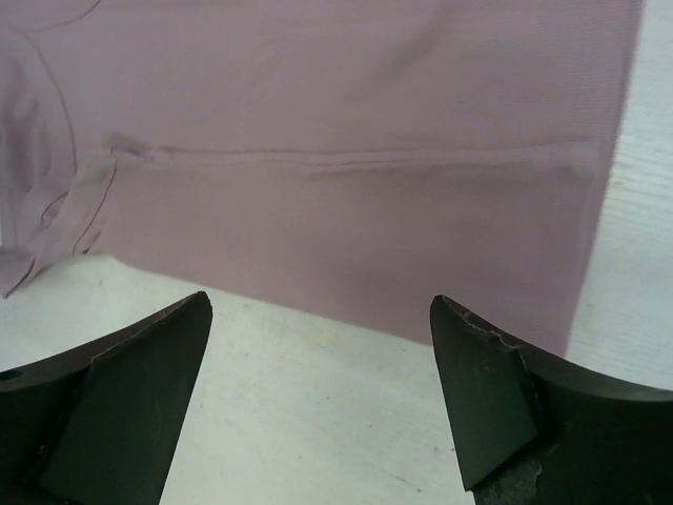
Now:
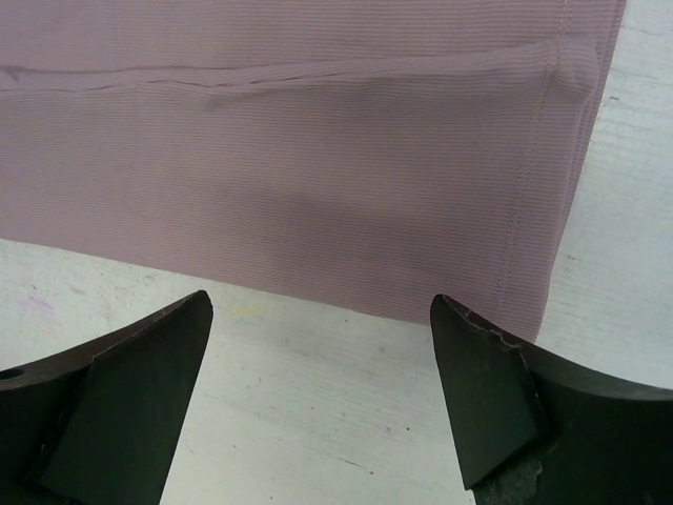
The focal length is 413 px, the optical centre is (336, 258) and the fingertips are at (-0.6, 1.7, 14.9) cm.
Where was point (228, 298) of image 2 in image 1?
[308, 326]
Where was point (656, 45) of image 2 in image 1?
[649, 147]
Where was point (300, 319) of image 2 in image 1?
[366, 346]
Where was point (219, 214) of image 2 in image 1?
[307, 257]
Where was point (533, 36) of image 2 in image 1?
[552, 138]
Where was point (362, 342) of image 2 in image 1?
[416, 369]
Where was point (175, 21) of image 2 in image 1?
[293, 119]
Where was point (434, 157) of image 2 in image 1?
[477, 223]
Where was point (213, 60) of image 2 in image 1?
[319, 146]
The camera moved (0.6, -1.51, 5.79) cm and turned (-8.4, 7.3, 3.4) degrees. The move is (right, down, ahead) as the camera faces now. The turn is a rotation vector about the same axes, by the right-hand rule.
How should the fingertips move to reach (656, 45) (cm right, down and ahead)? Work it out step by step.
In image 1: (649, 147)
Lens distortion: small
Without the rotation = (649, 147) rotated by (8.4, -7.3, -3.4) degrees = (578, 75)
Parallax in x = 578 - 656 = -78 px
Pixels from centre = 578 - 336 = 242 px
Depth = (focal length × move right - pixels from centre × move ahead) / parallax = (413 × 0.6 - 242 × 5.79) / (-78) = (247.8 - 1401.18) / (-78) = -1153.38 / (-78) = 14.8 cm
Right of the camera ≈ 11.6 cm
Down from the camera ≈ -7.8 cm
Offset = (right, down, depth) - fingertips = (11.6, -7.8, 14.8) - (-0.6, 1.7, 14.9) = (12.2, -9.5, -0.1) cm
Between the fingers? no
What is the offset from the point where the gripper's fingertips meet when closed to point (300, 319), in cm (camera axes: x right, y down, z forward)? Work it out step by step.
In image 1: (366, 346)
Lens distortion: small
Without the rotation = (366, 346) rotated by (8.4, -7.3, -3.4) degrees = (316, 284)
Parallax in y = 284 - 319 = -35 px
Pixels from centre = 284 - 258 = 26 px
Depth = (focal length × move down - pixels from centre × move ahead) / parallax = (413 × (-1.51) - 26 × 5.79) / (-35) = (-623.63 - 150.54) / (-35) = -774.17 / (-35) = 22.1 cm
Right of the camera = (x - centre x) × depth / focal length = (300 - 336) × 22.1 / 413 = -1.9 cm
Down from the camera = (y - centre y) × depth / focal length = (319 - 258) × 22.1 / 413 = 3.3 cm
Offset = (right, down, depth) - fingertips = (-1.9, 3.3, 22.1) - (-0.6, 1.7, 14.9) = (-1.3, 1.6, 7.2) cm
Between the fingers? no
